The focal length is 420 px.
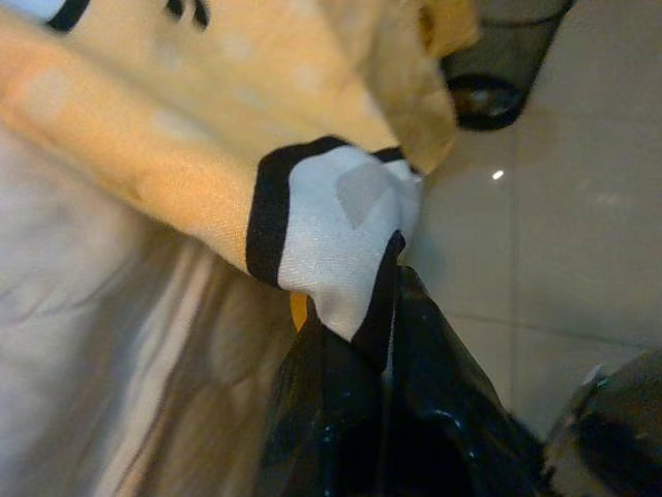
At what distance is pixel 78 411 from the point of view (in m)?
0.147

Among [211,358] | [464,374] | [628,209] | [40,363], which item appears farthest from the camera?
[628,209]

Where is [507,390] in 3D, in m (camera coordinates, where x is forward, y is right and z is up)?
(0.645, 0.262, -0.211)

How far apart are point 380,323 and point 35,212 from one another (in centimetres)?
12.8

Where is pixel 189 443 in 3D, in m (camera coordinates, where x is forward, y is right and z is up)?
(0.188, -0.065, -0.085)

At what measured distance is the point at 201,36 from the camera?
5.69 inches

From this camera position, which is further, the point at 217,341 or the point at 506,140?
the point at 506,140

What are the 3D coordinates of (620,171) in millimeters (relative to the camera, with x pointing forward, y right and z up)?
(859, 578, 164)

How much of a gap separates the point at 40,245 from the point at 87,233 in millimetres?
16

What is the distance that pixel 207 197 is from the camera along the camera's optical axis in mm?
72

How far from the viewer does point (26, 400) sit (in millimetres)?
132

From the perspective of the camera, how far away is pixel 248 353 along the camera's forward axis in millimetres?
224

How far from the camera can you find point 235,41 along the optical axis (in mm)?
150

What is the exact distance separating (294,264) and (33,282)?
11.3 centimetres

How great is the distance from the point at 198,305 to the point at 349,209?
0.139 metres

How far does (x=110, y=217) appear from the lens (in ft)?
0.526

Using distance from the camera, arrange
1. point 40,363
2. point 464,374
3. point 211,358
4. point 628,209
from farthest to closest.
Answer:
point 628,209
point 211,358
point 40,363
point 464,374

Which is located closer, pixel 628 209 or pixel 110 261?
pixel 110 261

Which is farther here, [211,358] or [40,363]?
[211,358]

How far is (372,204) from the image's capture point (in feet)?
0.246

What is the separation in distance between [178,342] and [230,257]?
12.9 cm

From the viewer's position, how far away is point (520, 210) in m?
0.830

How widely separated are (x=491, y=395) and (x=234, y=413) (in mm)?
176
